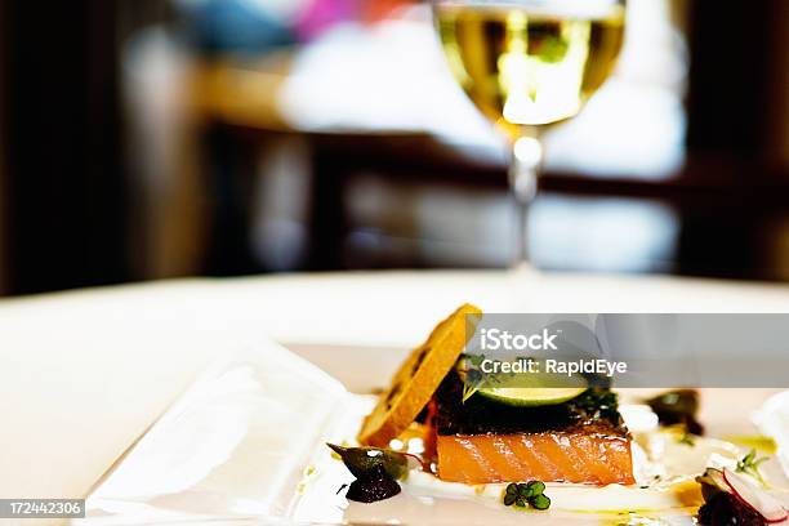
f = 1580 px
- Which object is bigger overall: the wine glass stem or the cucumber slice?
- The wine glass stem.
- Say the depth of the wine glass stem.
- 80 cm.
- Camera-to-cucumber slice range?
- 57 cm.
